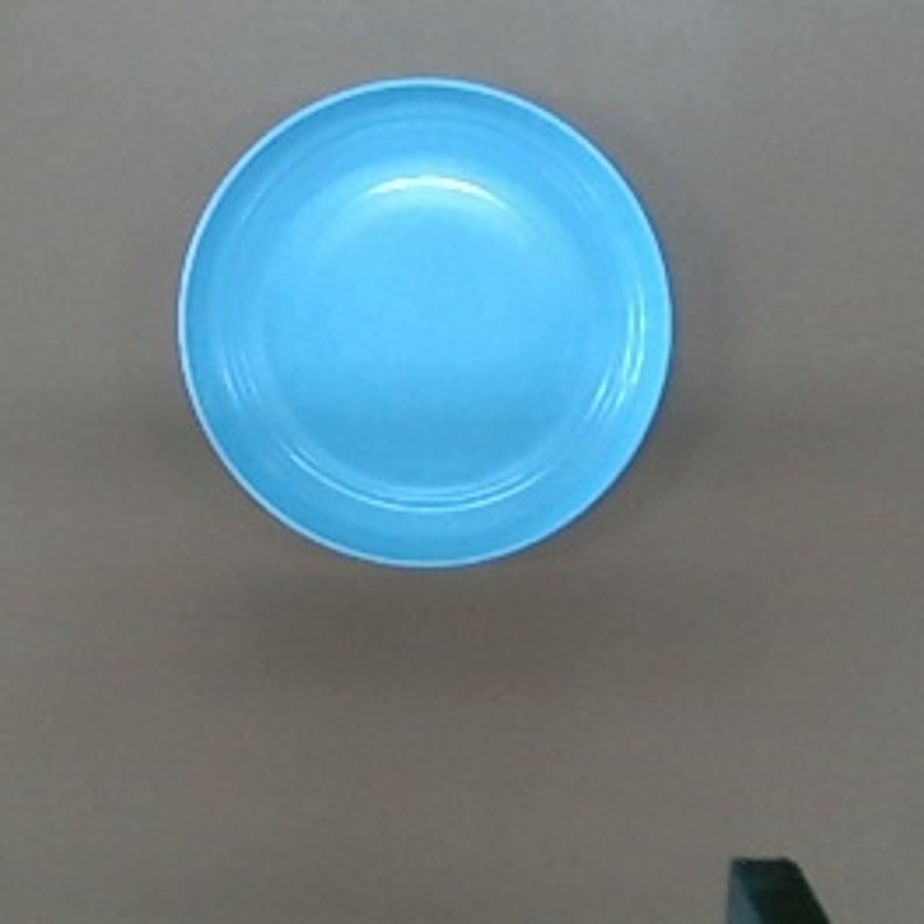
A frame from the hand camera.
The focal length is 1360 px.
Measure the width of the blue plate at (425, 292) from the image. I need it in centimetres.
Approx. 19.6cm

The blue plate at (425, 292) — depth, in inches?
Approx. 21.9in

